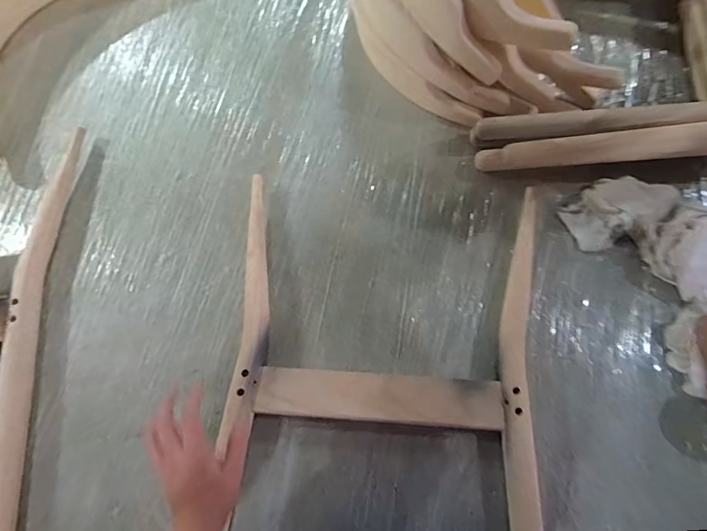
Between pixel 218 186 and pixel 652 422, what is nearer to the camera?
pixel 652 422

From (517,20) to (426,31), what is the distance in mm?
128

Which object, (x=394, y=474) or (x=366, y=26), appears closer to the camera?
(x=394, y=474)

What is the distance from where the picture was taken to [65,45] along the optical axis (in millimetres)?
855

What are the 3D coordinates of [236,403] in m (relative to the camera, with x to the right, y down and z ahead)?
(-0.147, 0.175, 0.557)

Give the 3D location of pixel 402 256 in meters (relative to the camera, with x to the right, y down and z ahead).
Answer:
(0.075, -0.014, 0.646)

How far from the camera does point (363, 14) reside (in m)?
0.71

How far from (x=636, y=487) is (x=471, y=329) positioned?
0.894 feet

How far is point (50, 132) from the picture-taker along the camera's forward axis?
780 mm

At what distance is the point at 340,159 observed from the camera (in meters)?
0.72

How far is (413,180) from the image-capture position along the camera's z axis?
68.6cm

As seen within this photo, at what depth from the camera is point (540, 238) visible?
63.2 centimetres

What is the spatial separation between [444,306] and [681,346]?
317 millimetres

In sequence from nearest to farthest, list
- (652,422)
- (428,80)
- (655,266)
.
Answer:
(652,422) < (655,266) < (428,80)

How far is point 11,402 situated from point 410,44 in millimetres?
752

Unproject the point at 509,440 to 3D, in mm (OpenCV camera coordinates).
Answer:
(194, 216, 524)

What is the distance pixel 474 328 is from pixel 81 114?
29.89 inches

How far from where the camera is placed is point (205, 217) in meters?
0.70

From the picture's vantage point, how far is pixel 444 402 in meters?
0.55

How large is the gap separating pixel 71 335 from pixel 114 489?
0.731 feet

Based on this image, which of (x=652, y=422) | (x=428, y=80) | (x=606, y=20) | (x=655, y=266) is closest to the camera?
(x=652, y=422)

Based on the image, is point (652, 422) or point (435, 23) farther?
point (435, 23)

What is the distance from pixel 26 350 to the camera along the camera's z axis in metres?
0.63
